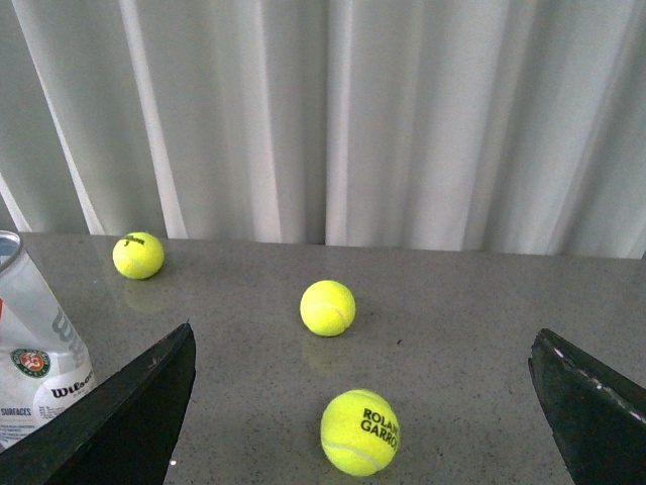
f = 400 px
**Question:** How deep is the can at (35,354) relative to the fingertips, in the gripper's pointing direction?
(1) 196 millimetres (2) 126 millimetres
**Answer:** 2

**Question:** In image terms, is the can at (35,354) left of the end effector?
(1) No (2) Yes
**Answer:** 2

